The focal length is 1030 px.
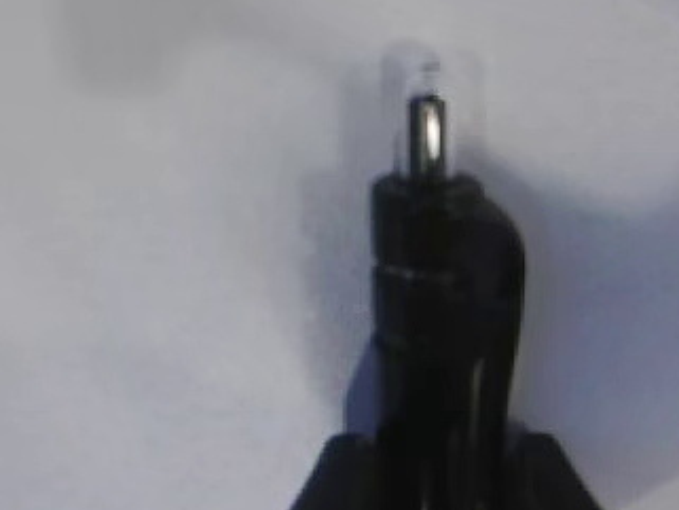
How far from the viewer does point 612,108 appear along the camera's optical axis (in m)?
0.11

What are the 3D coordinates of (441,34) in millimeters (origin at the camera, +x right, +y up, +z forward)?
(10, 23, 106)

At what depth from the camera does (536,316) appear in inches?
4.55

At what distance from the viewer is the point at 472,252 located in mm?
105

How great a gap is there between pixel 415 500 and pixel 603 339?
0.03 meters

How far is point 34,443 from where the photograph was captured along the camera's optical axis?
135mm

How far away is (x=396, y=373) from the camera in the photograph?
0.364 feet

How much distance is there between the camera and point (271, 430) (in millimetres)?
128

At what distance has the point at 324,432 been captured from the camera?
4.98 inches

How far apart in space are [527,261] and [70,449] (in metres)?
0.06

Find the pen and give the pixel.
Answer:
(443, 278)

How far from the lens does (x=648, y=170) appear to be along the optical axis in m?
0.11

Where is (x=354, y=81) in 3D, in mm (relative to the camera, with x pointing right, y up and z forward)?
(2, 18, 110)

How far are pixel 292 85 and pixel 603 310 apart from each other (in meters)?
0.04

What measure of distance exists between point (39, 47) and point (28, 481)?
0.183 ft

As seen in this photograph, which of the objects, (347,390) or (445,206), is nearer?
(445,206)
